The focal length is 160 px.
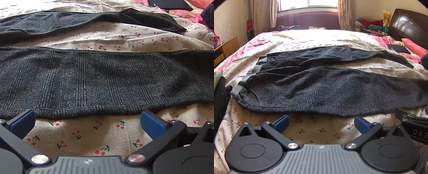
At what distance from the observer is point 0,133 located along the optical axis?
0.227 ft

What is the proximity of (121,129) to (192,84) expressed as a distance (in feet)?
0.563

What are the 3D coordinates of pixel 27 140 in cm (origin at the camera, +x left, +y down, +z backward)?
(9.0, 6.4, -16.8)

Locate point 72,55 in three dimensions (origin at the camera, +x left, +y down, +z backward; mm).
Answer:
(66, -60, -305)

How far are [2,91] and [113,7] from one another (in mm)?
514

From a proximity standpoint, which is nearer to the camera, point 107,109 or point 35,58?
point 107,109

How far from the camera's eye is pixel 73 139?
0.194 metres

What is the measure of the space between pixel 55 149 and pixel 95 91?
0.357 feet

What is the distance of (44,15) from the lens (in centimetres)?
44.2

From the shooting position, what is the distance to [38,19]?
1.383 ft

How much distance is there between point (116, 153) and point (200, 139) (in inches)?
5.16

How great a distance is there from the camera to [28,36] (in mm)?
345

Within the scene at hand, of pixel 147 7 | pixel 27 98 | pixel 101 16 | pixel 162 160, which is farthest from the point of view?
pixel 147 7

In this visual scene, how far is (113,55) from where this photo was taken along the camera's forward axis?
0.326 m

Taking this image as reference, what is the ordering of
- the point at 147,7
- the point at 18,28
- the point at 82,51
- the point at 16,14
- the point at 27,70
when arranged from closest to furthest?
the point at 27,70 < the point at 82,51 < the point at 18,28 < the point at 16,14 < the point at 147,7

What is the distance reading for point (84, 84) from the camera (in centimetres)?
26.2

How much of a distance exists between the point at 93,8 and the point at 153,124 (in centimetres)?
56.9

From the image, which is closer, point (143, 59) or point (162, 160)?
point (162, 160)

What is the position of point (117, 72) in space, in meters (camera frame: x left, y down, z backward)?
(-0.019, -0.026, -0.294)

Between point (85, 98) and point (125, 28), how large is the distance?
0.246 m

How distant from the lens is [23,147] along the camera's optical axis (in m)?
0.063

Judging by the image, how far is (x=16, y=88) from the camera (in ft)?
0.742

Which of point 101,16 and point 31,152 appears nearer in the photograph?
point 31,152
